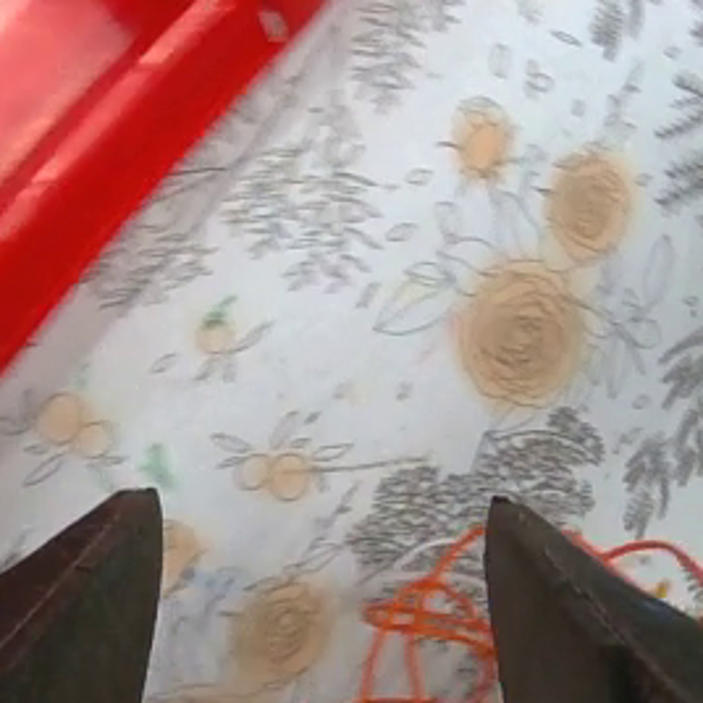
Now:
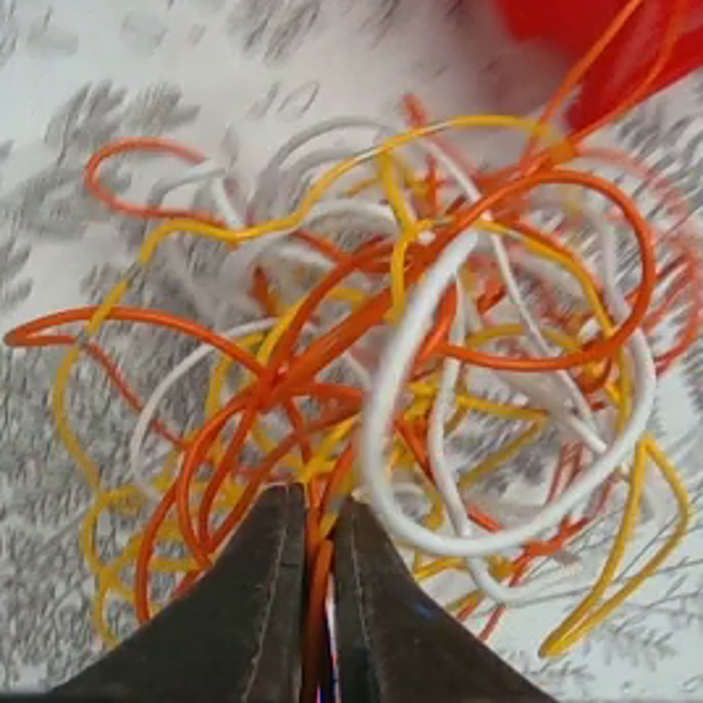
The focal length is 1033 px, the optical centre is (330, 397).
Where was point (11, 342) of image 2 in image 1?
out of view
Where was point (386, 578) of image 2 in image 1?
on the gripper
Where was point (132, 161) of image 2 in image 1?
out of view
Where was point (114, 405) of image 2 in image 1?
out of view
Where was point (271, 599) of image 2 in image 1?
on the gripper
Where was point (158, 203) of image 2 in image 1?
out of view
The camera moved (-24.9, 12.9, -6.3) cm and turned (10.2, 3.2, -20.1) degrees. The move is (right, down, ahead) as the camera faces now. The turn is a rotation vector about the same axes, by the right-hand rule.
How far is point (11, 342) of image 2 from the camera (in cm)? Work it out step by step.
In image 1: out of view, so can't triangulate
Depth by eye ~ 22.3 cm
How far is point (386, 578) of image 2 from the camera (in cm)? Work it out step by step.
In image 1: it moves with the camera, so can't triangulate
Depth by eye ~ 10.9 cm
